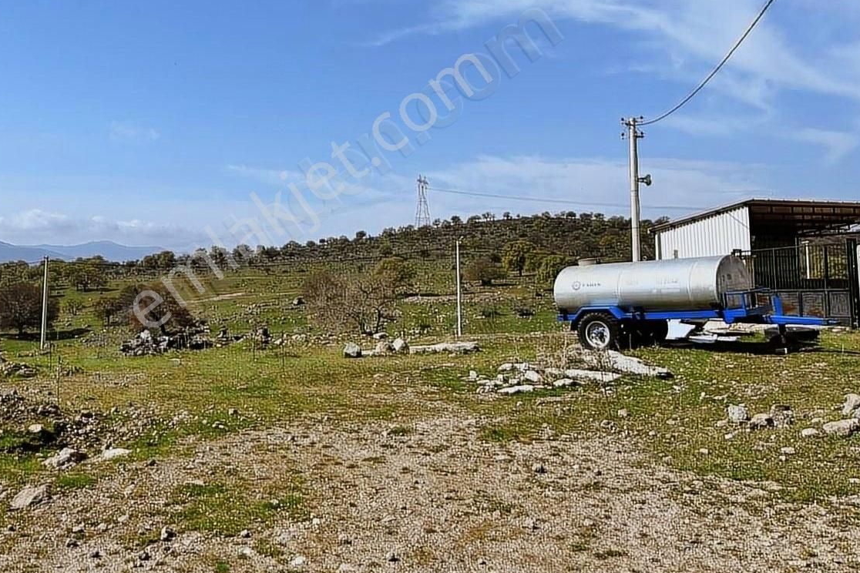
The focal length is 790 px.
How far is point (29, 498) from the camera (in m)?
7.152
